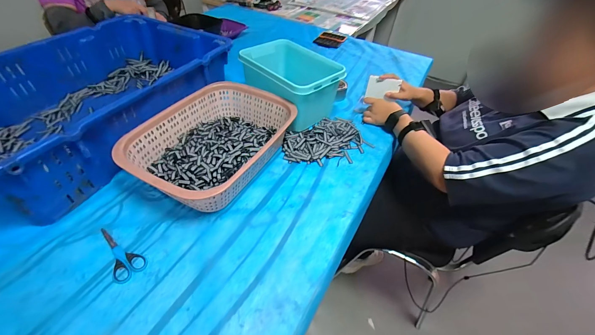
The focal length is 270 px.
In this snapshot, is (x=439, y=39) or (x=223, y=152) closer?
(x=223, y=152)

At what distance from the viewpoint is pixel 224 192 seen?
52.9cm

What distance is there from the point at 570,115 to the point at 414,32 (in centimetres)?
210.1

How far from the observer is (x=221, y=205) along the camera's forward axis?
1.799 feet

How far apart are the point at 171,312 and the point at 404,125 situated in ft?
2.250

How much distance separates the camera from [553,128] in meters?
0.549

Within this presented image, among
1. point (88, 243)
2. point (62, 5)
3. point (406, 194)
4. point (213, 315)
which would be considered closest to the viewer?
point (213, 315)

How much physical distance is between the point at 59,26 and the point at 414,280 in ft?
5.913

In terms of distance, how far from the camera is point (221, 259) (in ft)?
1.631

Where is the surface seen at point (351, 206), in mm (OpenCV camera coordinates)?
(122, 88, 599)

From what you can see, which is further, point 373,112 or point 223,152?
point 373,112

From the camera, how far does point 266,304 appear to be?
0.449 m

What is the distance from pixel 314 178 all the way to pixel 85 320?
48.7 centimetres

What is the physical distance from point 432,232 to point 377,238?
0.577ft

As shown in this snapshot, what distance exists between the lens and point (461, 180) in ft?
2.045

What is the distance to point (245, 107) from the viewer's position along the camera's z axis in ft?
2.519

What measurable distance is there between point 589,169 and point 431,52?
2.143 meters

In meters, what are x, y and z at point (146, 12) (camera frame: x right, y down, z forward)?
(-0.652, -0.669, 1.161)

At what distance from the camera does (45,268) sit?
0.469m

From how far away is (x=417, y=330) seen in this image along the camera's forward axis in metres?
1.083

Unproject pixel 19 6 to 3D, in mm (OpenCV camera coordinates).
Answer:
(-1527, -886, 1477)

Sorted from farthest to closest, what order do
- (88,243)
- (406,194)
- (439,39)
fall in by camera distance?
(439,39)
(406,194)
(88,243)

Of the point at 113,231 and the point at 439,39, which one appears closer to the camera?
the point at 113,231
